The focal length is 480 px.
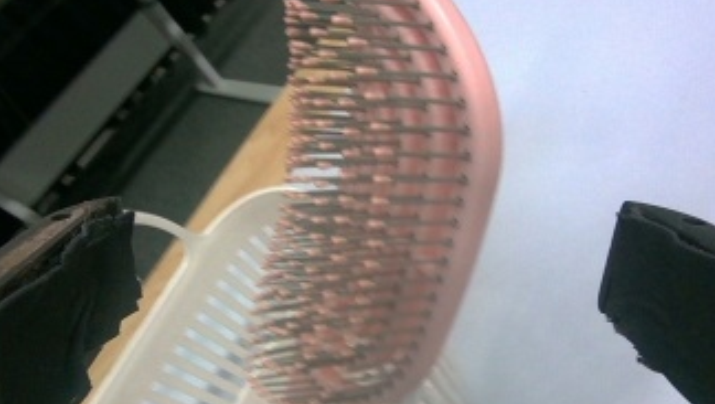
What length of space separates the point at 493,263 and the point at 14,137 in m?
1.580

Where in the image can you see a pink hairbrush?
(382, 188)

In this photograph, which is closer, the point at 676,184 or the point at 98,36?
the point at 676,184

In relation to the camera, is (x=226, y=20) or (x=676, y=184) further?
(x=226, y=20)

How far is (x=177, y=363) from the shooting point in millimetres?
190

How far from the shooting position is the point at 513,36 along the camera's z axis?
342 mm

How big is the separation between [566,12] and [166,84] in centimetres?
203.1

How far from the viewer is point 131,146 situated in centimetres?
188.7

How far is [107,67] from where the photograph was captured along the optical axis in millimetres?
1532

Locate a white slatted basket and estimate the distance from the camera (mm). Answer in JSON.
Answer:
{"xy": [206, 374], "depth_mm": 201}

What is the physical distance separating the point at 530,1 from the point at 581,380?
0.267m

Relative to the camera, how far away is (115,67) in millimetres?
1552

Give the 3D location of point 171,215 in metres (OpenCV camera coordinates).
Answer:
(-0.606, 0.043, 1.513)

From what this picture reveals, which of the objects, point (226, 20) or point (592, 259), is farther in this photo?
point (226, 20)

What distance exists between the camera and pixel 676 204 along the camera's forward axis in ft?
0.760

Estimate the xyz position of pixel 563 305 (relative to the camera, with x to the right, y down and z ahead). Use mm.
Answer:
(93, 47, 226)

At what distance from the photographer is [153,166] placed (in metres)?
1.730

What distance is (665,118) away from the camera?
258 mm

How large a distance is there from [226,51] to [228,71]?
17.1 cm
